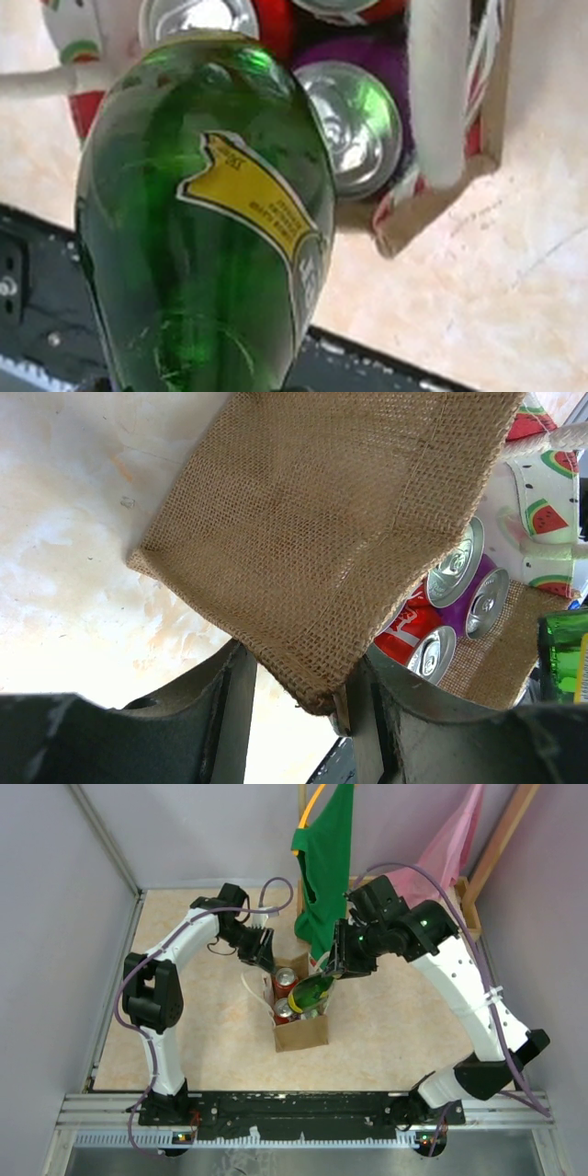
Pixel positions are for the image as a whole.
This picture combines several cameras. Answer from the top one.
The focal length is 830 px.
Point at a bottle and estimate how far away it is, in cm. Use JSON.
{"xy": [203, 226], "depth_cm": 15.0}
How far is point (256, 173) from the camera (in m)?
0.160
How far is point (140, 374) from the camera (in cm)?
13.9
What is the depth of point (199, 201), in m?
0.153
